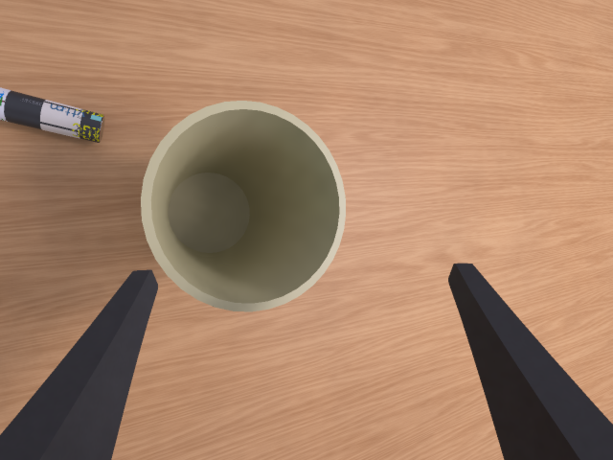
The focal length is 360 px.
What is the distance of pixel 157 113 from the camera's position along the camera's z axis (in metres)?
0.200

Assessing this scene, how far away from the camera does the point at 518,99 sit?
32.6 cm

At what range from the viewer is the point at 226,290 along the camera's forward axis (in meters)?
0.139

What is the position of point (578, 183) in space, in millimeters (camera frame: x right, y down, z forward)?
(275, -47, 366)

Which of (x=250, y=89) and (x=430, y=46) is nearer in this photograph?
(x=250, y=89)

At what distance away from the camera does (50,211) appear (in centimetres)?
18.0

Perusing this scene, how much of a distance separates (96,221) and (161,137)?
0.186ft

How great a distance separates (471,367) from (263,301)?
0.252 m

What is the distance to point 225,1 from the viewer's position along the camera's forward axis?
214mm

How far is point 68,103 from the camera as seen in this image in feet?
0.597

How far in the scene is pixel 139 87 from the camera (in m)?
0.195

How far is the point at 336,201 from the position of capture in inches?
5.70

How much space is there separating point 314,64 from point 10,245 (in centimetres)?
19.9

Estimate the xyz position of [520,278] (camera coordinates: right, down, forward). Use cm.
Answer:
(19.6, 4.4, 33.2)

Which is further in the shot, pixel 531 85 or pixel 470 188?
pixel 531 85

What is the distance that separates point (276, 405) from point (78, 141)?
7.54 inches

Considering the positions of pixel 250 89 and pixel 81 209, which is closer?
pixel 81 209
